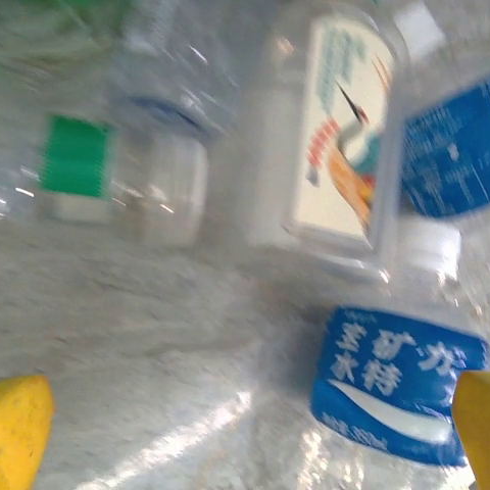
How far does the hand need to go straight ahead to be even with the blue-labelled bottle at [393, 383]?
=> approx. 3.4 cm
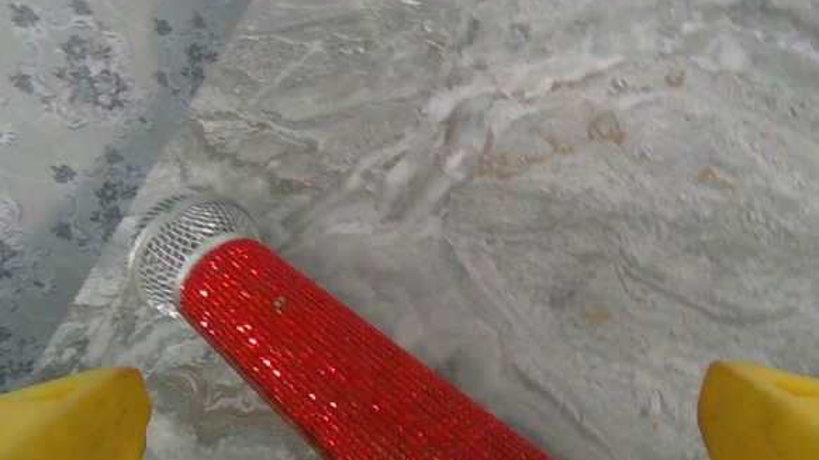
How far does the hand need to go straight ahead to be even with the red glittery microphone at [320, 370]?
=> approx. 5.2 cm
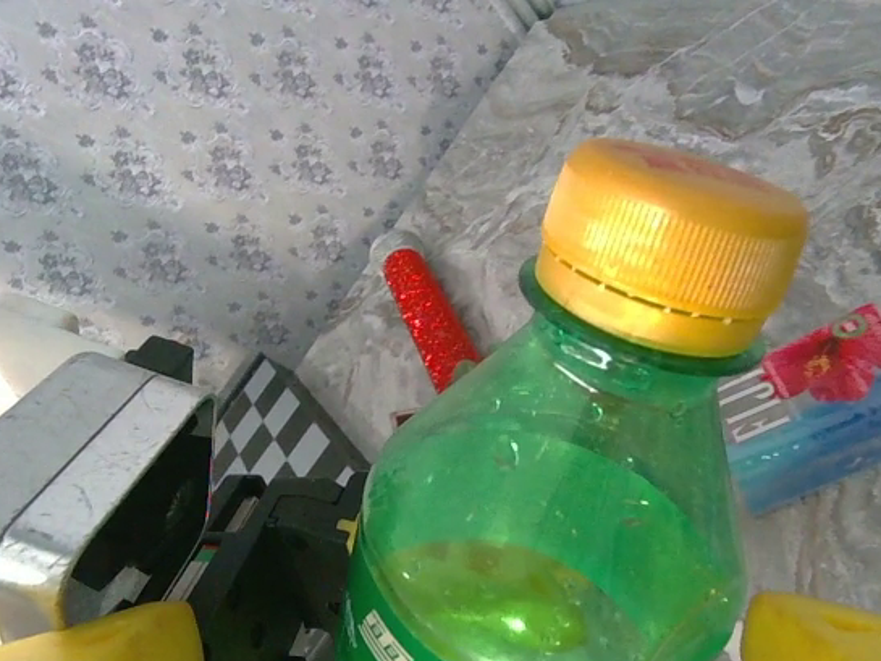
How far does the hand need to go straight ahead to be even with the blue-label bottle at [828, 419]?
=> approx. 15.1 cm
